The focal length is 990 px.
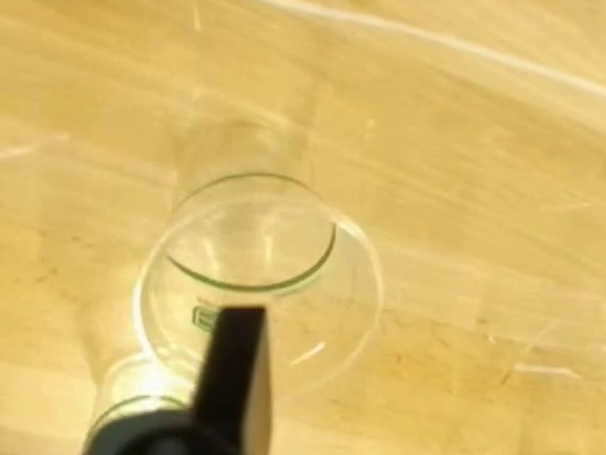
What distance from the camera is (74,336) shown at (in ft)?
1.602

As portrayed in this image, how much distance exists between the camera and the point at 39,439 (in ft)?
1.688

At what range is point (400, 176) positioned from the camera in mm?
464

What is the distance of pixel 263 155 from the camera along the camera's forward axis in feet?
1.493

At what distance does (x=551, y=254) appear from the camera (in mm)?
489

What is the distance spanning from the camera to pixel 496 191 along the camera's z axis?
0.471 meters

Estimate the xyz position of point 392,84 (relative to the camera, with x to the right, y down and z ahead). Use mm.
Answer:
(40, -63, 445)

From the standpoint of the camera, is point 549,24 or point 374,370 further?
point 374,370

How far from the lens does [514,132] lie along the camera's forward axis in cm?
46.0

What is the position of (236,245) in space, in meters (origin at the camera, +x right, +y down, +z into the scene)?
(-0.031, 0.009, 0.473)

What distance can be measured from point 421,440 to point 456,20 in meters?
0.228

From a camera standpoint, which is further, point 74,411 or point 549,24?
point 74,411

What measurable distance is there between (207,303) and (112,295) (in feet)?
0.146

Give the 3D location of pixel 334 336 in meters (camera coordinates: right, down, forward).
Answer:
(0.016, 0.055, 0.498)

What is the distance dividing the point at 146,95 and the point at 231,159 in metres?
0.046

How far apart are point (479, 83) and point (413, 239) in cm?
8.2

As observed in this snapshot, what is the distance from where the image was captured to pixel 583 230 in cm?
48.5

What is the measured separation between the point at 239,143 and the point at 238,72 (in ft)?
0.107

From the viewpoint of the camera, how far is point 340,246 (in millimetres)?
477

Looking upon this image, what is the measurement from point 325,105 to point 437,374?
160 millimetres

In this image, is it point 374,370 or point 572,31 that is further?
point 374,370
